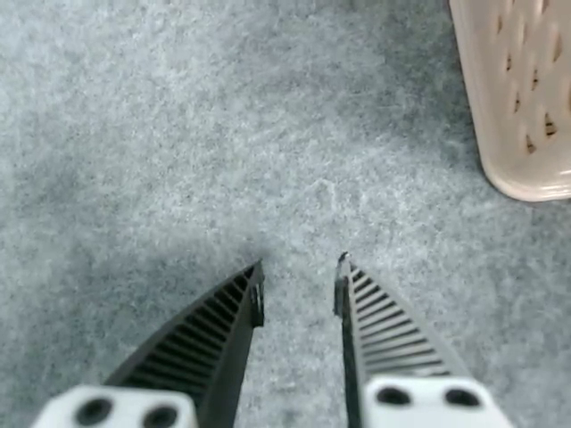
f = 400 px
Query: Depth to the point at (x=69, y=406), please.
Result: Around 71mm.
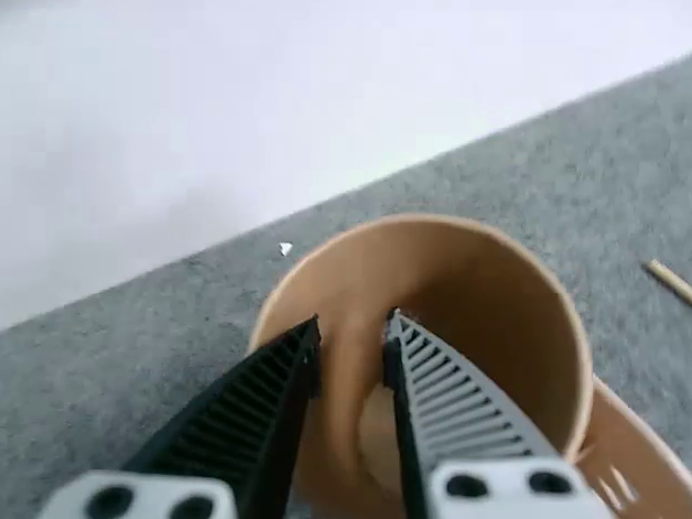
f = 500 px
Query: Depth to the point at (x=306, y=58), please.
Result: Around 321mm.
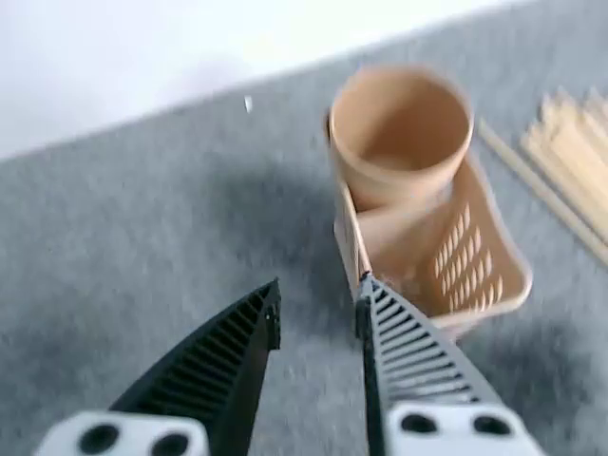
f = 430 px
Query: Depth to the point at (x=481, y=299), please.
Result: Around 273mm.
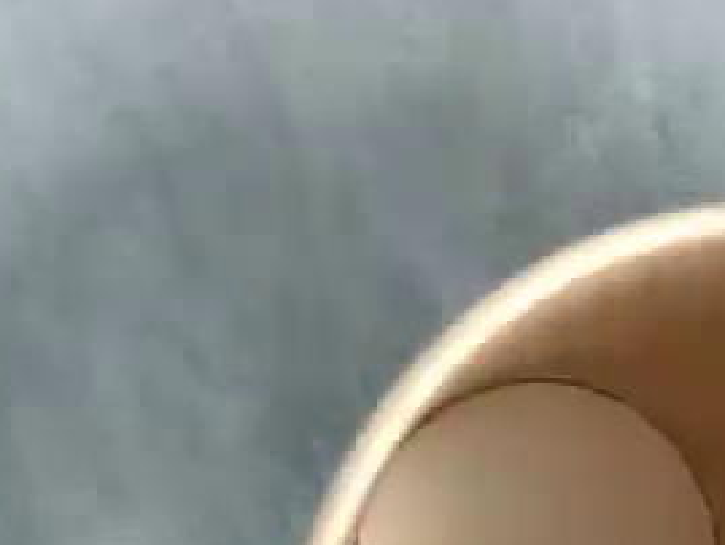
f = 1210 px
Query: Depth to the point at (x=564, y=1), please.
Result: Around 200mm.
